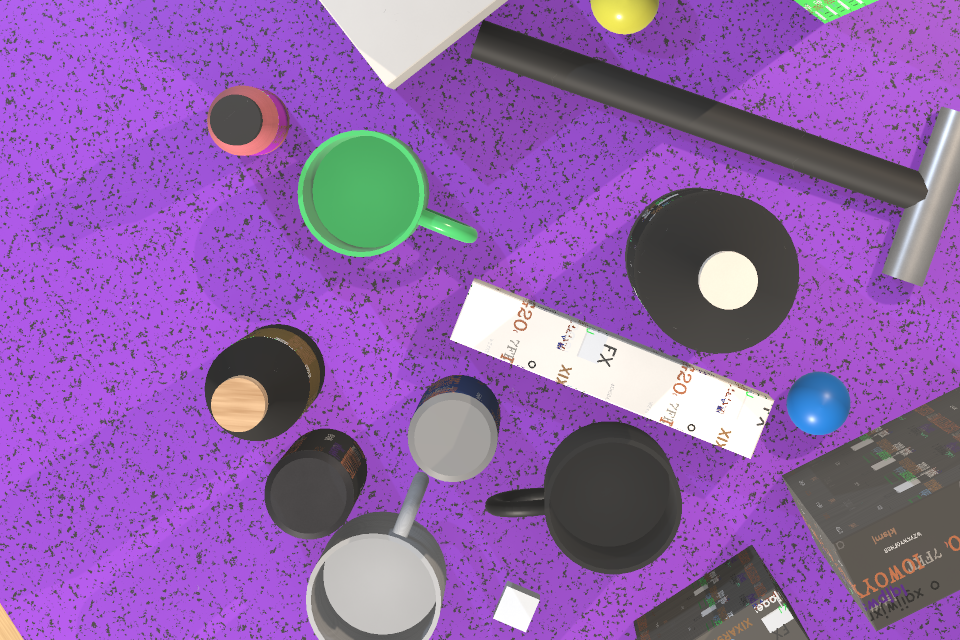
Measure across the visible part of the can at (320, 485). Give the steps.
Actual size: about 5.1 cm
Opposite edges: (277, 463), (354, 503)
Size in the image = sqrt((354 - 277)^2 + (503 - 463)^2) = 87 px
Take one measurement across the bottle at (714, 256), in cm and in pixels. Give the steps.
Actual size: about 8.7 cm
Opposite edges: (685, 346), (735, 195)
Size in the image = sqrt((735 - 685)^2 + (346 - 195)^2) = 159 px
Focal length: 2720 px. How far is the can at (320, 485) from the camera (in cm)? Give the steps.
Distance from the camera = focal length * actual size / size in the image = 2720 * 5.1 / 87 = 159.4 cm
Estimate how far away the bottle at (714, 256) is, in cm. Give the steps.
Distance from the camera = focal length * actual size / size in the image = 2720 * 8.7 / 159 = 148.8 cm
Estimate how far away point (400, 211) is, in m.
1.718
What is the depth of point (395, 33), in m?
1.626
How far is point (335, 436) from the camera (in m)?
1.693
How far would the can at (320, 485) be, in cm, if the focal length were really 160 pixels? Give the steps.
Distance from the camera = focal length * actual size / size in the image = 160 * 5.1 / 87 = 9.4 cm
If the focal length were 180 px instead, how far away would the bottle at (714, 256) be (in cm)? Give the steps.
Distance from the camera = focal length * actual size / size in the image = 180 * 8.7 / 159 = 9.8 cm
